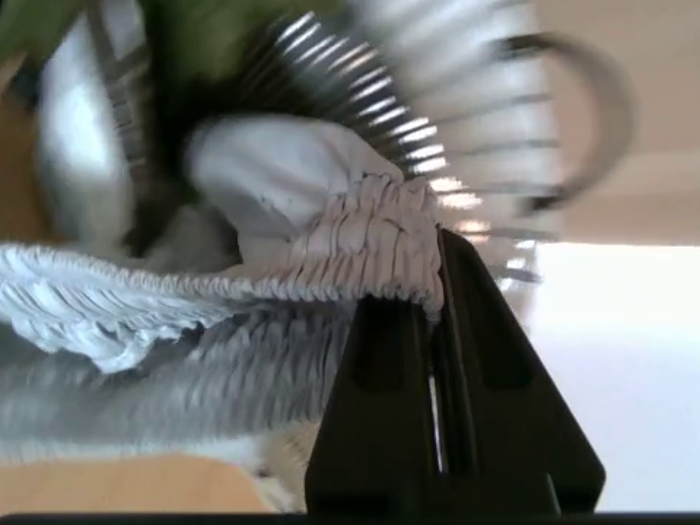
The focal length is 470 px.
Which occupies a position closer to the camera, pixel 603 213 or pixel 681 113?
pixel 681 113

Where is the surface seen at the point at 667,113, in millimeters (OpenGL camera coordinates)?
(402, 190, -566)

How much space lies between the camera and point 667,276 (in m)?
0.729

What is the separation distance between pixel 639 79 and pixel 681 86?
0.048m

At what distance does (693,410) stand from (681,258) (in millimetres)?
239

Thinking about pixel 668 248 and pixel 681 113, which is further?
pixel 668 248

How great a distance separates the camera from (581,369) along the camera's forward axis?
771 millimetres

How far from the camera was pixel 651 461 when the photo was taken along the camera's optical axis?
64.3cm

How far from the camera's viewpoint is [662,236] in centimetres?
72.5

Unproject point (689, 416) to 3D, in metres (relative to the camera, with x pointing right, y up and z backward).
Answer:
(0.480, -0.218, -0.630)

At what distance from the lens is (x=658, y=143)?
604 millimetres

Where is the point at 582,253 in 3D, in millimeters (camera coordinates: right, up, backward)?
(440, 18, -864)

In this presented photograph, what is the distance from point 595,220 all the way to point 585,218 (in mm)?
18

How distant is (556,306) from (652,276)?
0.173 m

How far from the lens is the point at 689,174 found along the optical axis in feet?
2.000

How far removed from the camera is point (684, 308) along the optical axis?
69.0 centimetres

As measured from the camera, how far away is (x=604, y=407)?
0.717m

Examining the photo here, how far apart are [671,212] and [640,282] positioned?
13.6cm

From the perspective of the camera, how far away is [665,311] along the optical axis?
0.710 m

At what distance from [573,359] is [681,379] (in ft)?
0.553
